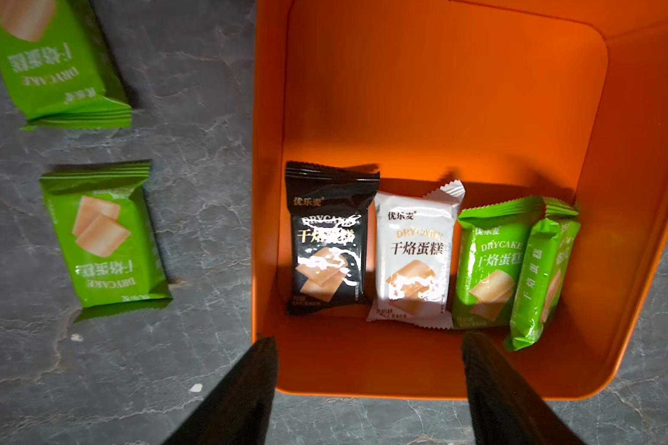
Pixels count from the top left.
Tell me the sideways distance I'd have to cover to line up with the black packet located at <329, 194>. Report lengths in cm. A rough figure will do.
Left by 2 cm

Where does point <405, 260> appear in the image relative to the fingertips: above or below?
Above

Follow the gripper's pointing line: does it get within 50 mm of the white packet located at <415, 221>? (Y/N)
Y

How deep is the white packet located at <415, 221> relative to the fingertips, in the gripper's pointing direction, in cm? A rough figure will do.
8 cm

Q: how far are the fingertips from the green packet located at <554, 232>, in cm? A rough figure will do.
12 cm

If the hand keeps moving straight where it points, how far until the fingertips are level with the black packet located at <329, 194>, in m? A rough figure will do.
0.08 m

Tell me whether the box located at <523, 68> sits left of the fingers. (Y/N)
N

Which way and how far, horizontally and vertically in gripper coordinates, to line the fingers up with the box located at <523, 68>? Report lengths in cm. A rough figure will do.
Right by 9 cm; up by 7 cm

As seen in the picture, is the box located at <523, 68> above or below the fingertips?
Above

